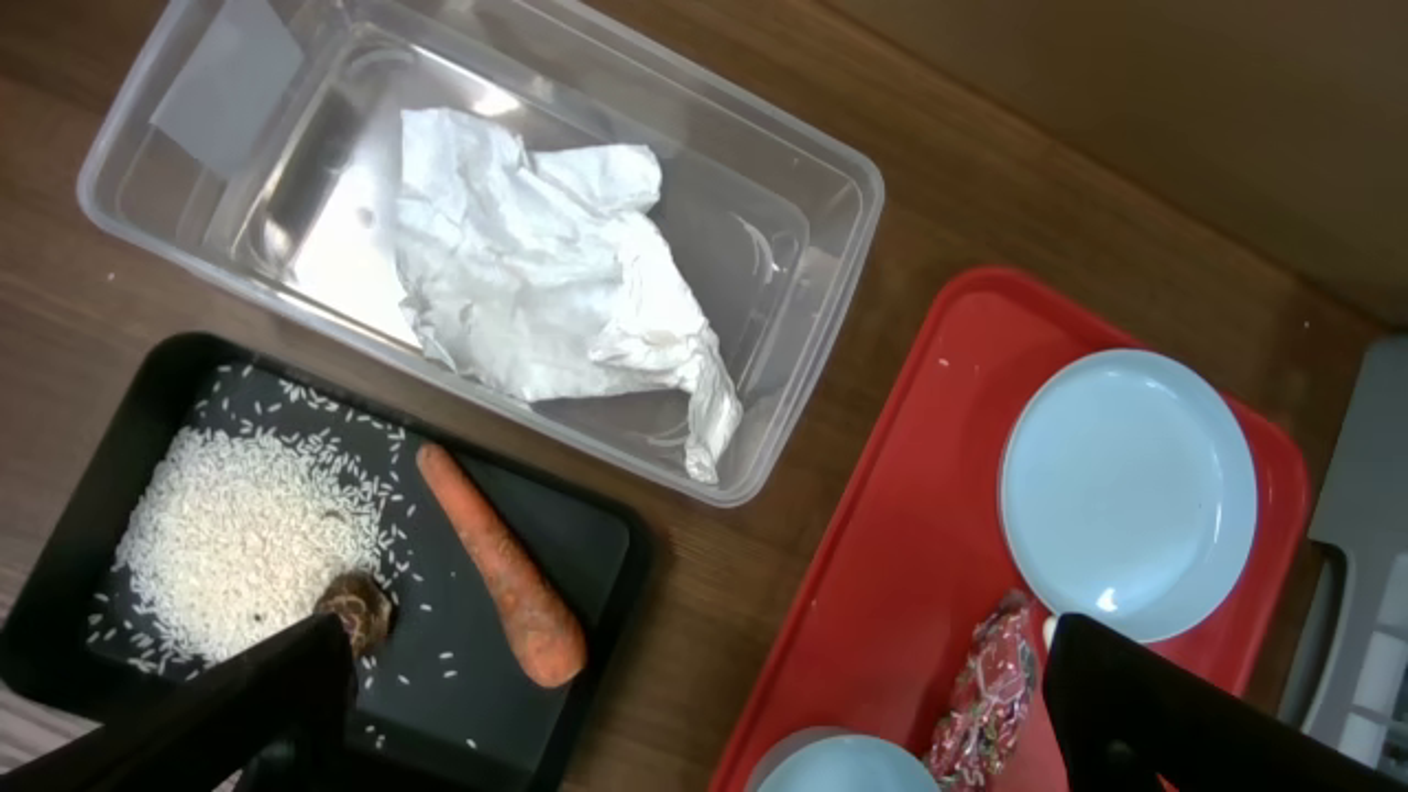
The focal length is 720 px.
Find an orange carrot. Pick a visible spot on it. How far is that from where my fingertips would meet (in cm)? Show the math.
Where the fingertips would meet: at (698, 650), depth ≈ 9.5 cm
Orange carrot: at (540, 623), depth ≈ 37.3 cm
Forward = object depth − fingertip depth = 37.3 − 9.5 = 27.8 cm
Right of the fingertips ≈ -8.5 cm
Down from the fingertips ≈ 8.4 cm
Distance = √(forward² + right² + down²) = √(27.8² + (-8.5)² + 8.4²) = 30.3 cm
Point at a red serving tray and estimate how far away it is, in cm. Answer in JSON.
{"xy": [911, 573], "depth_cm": 44.1}
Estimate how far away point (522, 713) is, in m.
0.397
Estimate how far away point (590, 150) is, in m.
0.420
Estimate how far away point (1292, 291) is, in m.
0.509
